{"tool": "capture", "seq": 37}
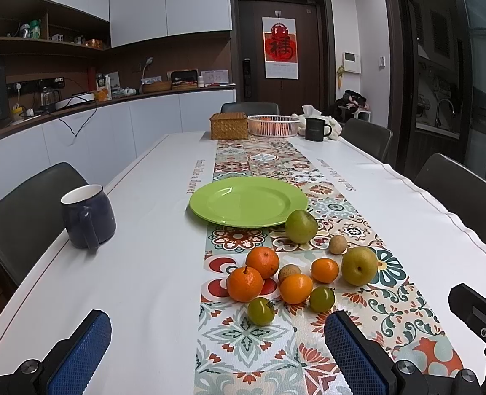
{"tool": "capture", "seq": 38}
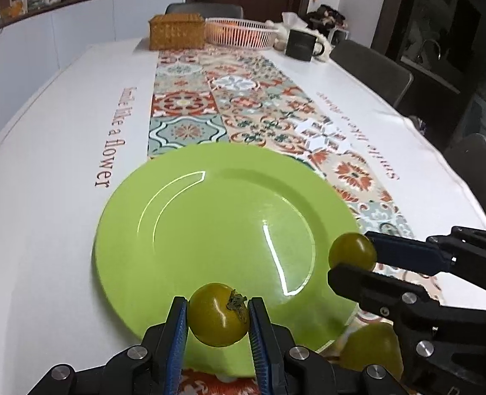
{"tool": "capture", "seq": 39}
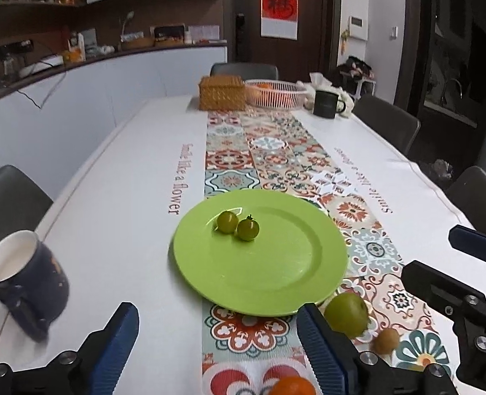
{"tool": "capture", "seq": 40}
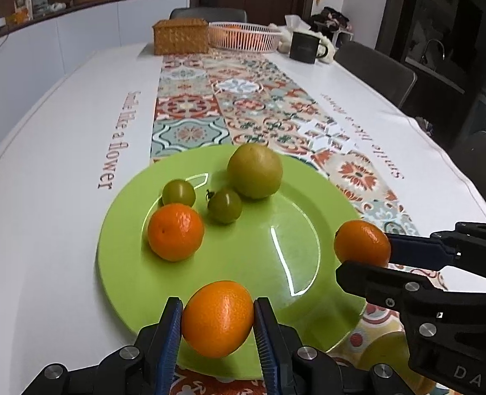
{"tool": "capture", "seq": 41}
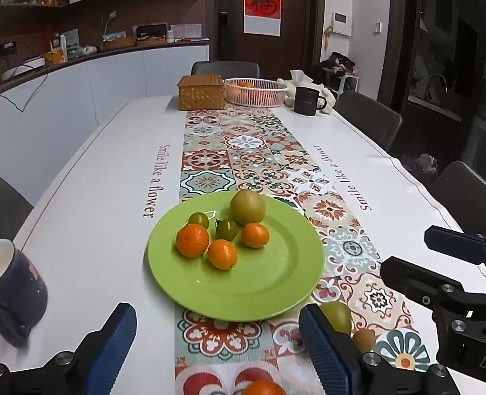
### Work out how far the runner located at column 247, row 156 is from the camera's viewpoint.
56.2 cm.

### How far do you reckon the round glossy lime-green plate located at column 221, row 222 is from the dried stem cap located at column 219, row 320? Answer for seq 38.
12.4 cm.

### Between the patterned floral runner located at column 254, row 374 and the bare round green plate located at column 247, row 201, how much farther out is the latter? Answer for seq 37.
31.5 cm.

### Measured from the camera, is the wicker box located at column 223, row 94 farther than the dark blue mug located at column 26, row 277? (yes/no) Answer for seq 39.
Yes.

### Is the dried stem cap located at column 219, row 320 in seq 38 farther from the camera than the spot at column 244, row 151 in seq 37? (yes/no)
No.

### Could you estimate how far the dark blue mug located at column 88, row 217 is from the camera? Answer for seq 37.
32.9 cm.

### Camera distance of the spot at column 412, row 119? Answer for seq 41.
173.0 cm.

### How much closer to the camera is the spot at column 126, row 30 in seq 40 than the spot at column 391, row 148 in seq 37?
58.2 cm.

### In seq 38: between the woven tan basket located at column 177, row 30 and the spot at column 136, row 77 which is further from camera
The woven tan basket located at column 177, row 30.

